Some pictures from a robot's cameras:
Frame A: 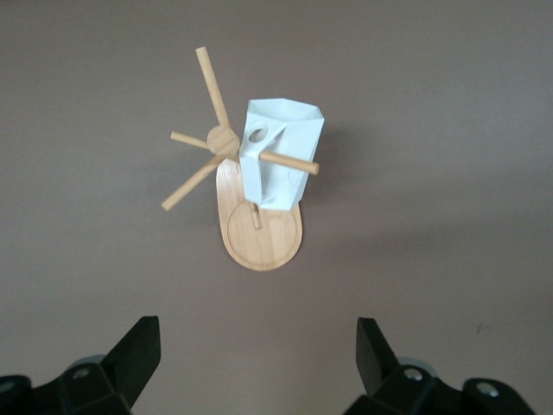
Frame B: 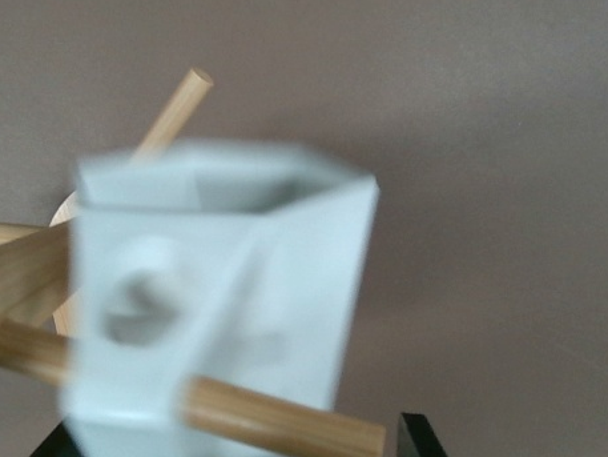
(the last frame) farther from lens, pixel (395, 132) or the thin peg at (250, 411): Pixel (395, 132)
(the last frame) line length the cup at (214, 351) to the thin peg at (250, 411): 21 mm
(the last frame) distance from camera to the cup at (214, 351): 108 mm
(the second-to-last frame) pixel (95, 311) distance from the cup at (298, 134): 525 mm
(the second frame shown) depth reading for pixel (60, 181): 339 mm
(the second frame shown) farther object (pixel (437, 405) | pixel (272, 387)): Pixel (437, 405)
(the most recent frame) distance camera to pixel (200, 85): 182 mm
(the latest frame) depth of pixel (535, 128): 391 mm
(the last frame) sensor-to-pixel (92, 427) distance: 90 mm
